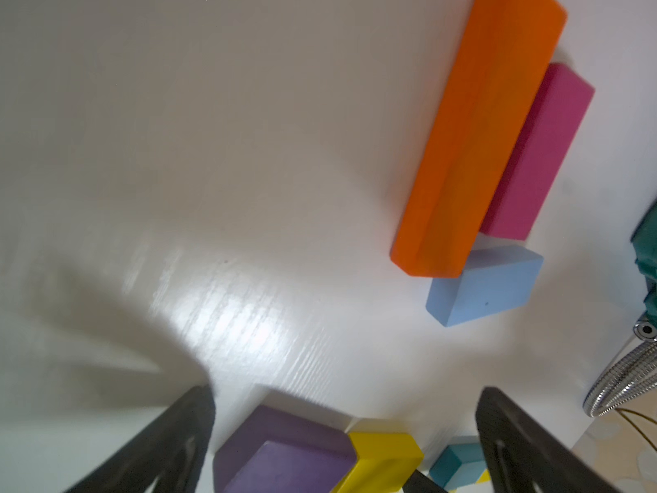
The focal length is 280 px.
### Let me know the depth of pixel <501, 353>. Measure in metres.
About 0.190 metres.

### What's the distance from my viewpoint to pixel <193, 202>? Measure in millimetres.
It's 74 millimetres away.

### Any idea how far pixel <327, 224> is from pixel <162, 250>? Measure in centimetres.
They're about 4.8 centimetres apart.

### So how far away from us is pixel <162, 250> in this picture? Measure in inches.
Looks like 3.0 inches.

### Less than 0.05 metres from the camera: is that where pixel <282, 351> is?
no

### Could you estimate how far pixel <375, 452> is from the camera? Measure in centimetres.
It's about 14.4 centimetres away.

